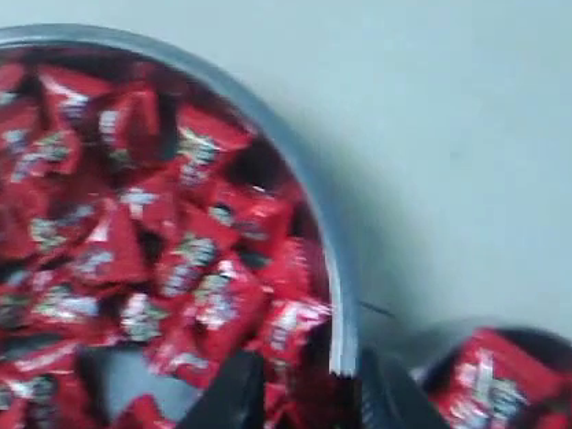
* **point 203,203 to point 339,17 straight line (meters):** 0.103
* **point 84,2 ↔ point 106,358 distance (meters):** 0.153
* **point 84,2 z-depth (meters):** 0.301
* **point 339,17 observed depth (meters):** 0.295
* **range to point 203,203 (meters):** 0.265
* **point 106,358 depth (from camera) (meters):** 0.266
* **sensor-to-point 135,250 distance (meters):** 0.257
